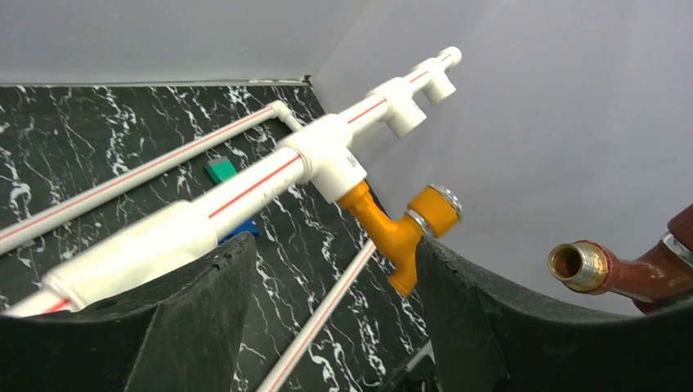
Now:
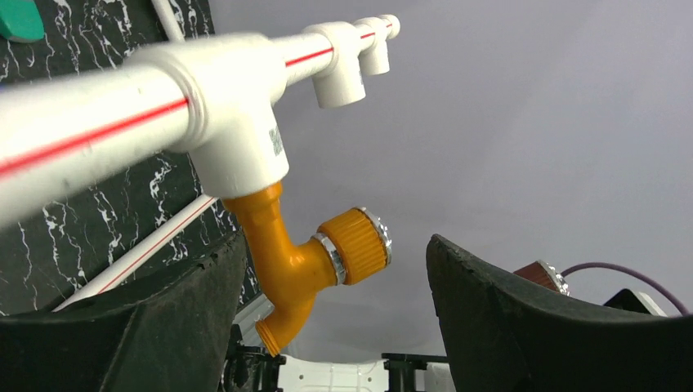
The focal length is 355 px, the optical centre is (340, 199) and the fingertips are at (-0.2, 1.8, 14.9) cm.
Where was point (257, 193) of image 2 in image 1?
[351, 191]
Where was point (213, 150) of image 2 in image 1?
[321, 176]
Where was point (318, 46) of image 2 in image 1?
[372, 102]
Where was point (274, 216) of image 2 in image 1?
[368, 203]
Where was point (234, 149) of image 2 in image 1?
[330, 172]
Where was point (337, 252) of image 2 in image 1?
[424, 220]
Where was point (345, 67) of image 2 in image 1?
[398, 107]
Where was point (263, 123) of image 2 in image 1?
[341, 155]
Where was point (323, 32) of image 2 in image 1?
[375, 92]
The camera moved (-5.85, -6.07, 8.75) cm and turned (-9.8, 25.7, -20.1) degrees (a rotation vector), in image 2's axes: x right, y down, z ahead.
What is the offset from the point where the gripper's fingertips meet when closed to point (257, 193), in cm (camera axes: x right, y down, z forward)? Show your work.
Match in image 1: (351, 191)
Lens distortion: small
With the camera's turn undone = (351, 191) rotated by (9.8, -25.7, 20.1) degrees = (198, 101)
Disparity in y = 101 - 193 = -92 px
Pixels from centre = 101 - 199 = -98 px
Depth = (focal length * move down - pixels from centre * move ahead) / disparity = (355 * (-6.07) - (-98) * 8.75) / (-92) = (-2154.85 - (-857.5)) / (-92) = -1297.35 / (-92) = 14.1 cm
Right of the camera = (x - centre x) * depth / focal length = (257 - 340) * 14.1 / 355 = -3.3 cm
Down from the camera = (y - centre y) * depth / focal length = (193 - 199) * 14.1 / 355 = -0.2 cm
From the fingertips = (right, down, depth) - fingertips = (-3.3, -0.2, 14.1) - (-0.2, 1.8, 14.9) = (-3.1, -2.0, -0.8) cm
Between the fingers? no
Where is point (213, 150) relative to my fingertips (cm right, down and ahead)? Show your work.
Match in image 1: (321, 176)
Lens distortion: small
With the camera's turn undone = (321, 176) rotated by (9.8, -25.7, 20.1) degrees = (168, 69)
Disparity in y = 69 - 150 = -81 px
Pixels from centre = 69 - 199 = -130 px
Depth = (focal length * move down - pixels from centre * move ahead) / disparity = (355 * (-6.07) - (-130) * 8.75) / (-81) = (-2154.85 - (-1137.5)) / (-81) = -1017.35 / (-81) = 12.6 cm
Right of the camera = (x - centre x) * depth / focal length = (213 - 340) * 12.6 / 355 = -4.5 cm
Down from the camera = (y - centre y) * depth / focal length = (150 - 199) * 12.6 / 355 = -1.7 cm
From the fingertips = (right, down, depth) - fingertips = (-4.5, -1.7, 12.6) - (-0.2, 1.8, 14.9) = (-4.3, -3.5, -2.3) cm
Between the fingers? no
